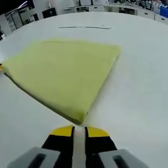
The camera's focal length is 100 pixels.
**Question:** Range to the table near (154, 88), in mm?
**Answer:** About 144 mm

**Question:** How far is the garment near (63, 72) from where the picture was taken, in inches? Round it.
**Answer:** About 8 in

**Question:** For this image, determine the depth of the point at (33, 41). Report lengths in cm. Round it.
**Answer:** About 39 cm

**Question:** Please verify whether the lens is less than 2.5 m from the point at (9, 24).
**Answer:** No

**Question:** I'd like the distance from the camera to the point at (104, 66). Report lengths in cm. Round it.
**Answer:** About 18 cm

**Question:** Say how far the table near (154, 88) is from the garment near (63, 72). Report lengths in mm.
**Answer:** About 183 mm

